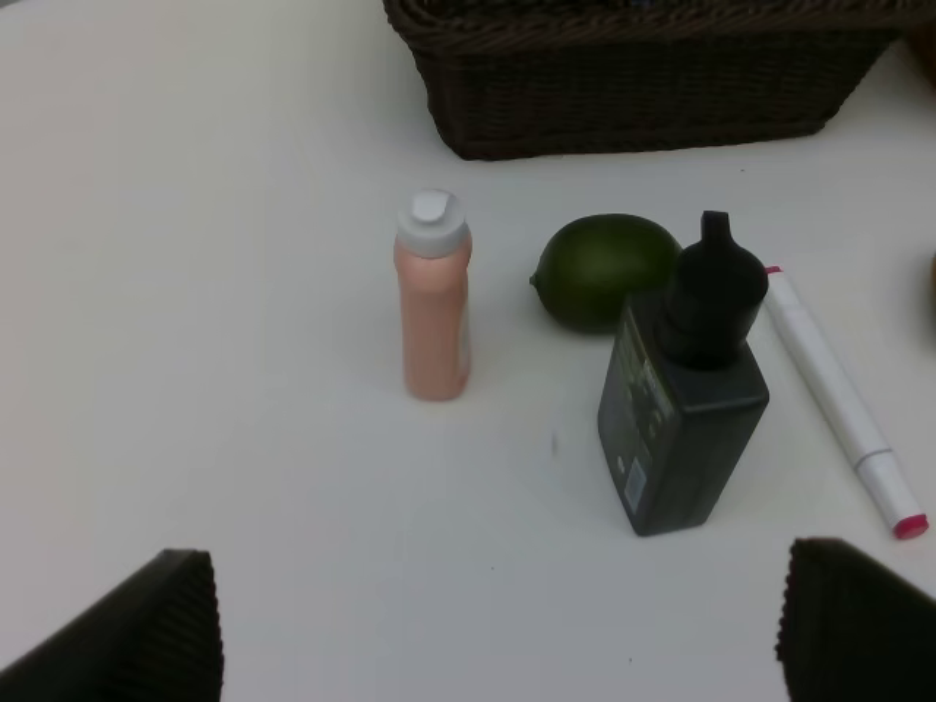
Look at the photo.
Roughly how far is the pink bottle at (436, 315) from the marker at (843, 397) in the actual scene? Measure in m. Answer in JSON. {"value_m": 0.201}
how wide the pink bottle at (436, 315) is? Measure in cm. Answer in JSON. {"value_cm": 2.8}
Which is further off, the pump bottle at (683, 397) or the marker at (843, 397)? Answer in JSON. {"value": "marker"}
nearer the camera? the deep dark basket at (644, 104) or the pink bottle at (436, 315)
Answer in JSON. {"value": "pink bottle"}
